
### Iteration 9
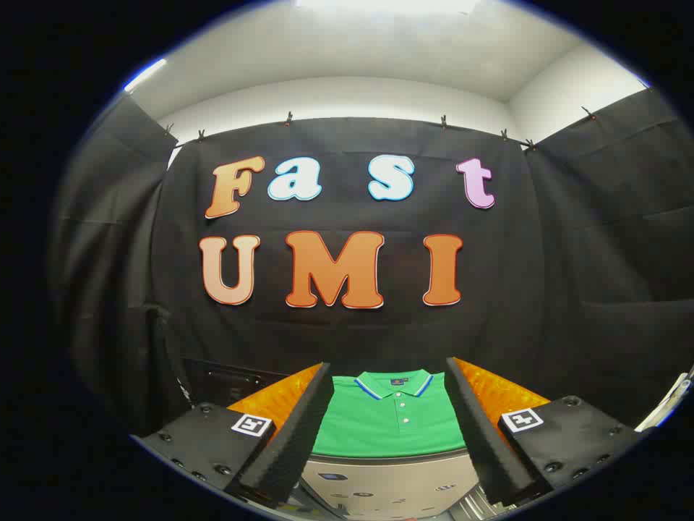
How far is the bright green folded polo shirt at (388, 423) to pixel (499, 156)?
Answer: Looks like 1368 mm.
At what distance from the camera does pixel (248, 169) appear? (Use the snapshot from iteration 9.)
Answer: About 976 mm from the camera.

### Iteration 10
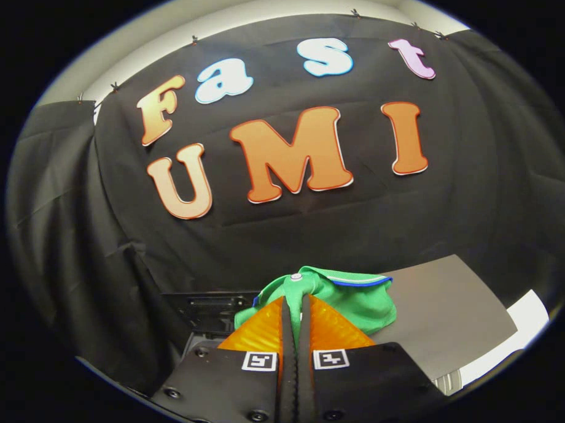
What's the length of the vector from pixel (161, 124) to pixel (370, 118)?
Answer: Around 850 mm, point to point.
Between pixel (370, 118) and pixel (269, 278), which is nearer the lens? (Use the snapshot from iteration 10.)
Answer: Pretty sure it's pixel (370, 118).
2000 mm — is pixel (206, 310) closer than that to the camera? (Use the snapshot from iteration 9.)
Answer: Yep.
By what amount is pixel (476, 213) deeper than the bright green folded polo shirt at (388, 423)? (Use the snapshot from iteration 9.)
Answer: Something like 599 mm.
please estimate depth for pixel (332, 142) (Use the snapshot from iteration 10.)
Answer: About 615 mm from the camera.
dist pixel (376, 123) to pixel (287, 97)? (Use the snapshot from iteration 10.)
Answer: They're about 325 mm apart.
